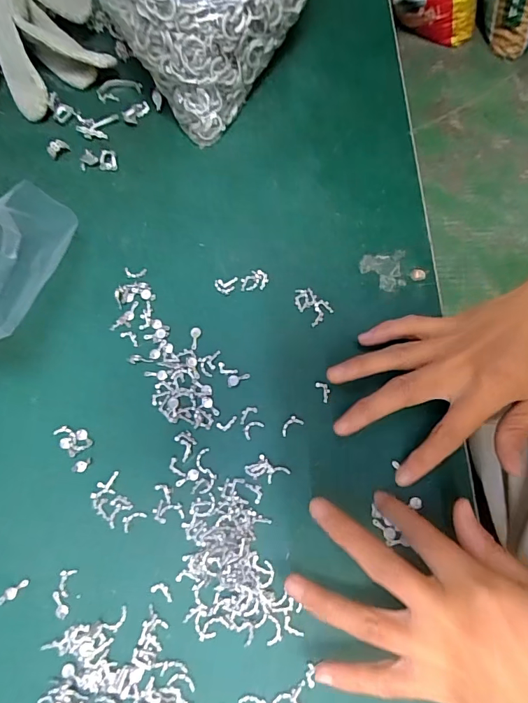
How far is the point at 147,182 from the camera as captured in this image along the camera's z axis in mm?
343

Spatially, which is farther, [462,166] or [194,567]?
[462,166]

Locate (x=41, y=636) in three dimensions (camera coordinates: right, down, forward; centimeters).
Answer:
(-12.7, 16.6, 24.7)

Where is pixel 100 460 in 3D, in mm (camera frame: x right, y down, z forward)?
(-104, 71, 278)

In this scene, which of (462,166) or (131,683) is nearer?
(131,683)

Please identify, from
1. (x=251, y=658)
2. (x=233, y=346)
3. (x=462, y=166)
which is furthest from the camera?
(x=462, y=166)

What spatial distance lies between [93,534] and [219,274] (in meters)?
0.189

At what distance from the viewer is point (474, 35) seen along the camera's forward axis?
1.391 metres

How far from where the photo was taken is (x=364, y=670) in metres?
0.202

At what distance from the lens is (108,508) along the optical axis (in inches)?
10.54

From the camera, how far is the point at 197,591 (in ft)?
0.817

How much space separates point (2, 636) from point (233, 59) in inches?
15.90

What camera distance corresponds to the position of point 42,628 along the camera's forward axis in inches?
9.78

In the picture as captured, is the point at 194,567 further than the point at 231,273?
No

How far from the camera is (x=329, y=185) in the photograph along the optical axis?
33.1 centimetres

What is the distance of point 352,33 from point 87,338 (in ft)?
1.121

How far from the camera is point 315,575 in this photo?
0.249 metres

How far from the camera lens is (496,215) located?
3.805ft

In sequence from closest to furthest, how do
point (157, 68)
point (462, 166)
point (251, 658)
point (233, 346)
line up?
point (251, 658), point (233, 346), point (157, 68), point (462, 166)

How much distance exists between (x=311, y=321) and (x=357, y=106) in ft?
0.634

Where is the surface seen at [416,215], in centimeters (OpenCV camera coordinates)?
(11.5, -10.0, 31.8)

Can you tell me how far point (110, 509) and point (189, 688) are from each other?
0.110 meters

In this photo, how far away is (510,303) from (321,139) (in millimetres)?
198
